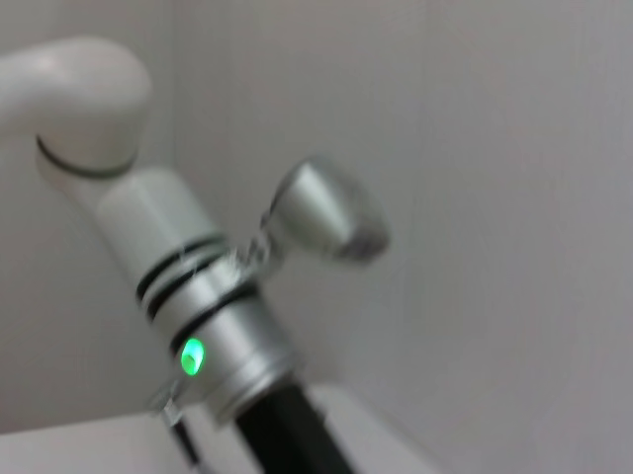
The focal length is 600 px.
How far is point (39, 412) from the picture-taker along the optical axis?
1057mm

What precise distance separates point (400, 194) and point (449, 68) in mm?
149

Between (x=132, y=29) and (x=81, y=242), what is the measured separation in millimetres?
376

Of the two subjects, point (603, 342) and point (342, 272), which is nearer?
point (603, 342)

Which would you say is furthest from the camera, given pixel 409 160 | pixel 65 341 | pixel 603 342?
pixel 65 341

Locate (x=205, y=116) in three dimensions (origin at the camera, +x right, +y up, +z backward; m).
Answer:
(-0.215, 0.224, -1.096)

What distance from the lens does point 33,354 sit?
1.03 m

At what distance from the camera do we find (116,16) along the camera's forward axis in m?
1.02

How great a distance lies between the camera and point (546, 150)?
1.723 ft

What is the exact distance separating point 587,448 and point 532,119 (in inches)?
11.21

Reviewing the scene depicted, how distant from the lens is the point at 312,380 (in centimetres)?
84.8

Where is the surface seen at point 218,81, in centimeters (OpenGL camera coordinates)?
(-18.1, 27.0, -103.3)

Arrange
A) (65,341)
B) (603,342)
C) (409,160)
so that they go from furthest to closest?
(65,341) > (409,160) > (603,342)

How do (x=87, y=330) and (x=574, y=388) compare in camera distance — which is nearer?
(x=574, y=388)

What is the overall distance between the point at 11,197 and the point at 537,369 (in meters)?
0.82

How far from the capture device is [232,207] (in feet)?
3.41

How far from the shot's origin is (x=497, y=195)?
1.879ft

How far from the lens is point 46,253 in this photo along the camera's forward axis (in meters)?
1.00

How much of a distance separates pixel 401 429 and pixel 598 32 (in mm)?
473

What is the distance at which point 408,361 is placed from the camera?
703mm

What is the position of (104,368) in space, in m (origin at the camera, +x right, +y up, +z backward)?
(-0.396, -0.236, -1.092)

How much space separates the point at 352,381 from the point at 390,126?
34.5cm
